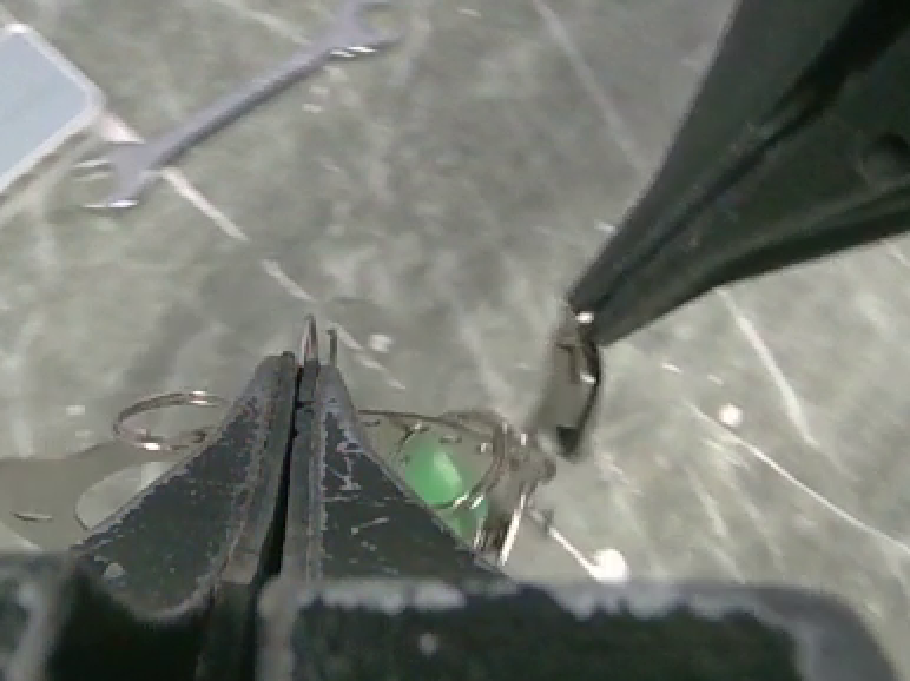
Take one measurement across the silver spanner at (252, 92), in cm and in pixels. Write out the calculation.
Physical span ≈ 14.6 cm
Edges: (111, 180), (369, 20)
Apparent span = √((369 - 111)² + (180 - 20)²) = 304 px
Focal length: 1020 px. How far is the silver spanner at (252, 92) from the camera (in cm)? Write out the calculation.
Depth = focal length × physical span / apparent span = 1020 × 14.6 / 304 = 49.0 cm
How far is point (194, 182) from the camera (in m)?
0.463
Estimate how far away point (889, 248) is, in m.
0.431
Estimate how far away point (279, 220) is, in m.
0.452
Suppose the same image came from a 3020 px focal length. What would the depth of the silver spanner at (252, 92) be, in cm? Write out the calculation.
Depth = focal length × physical span / apparent span = 3020 × 14.6 / 304 = 145.0 cm
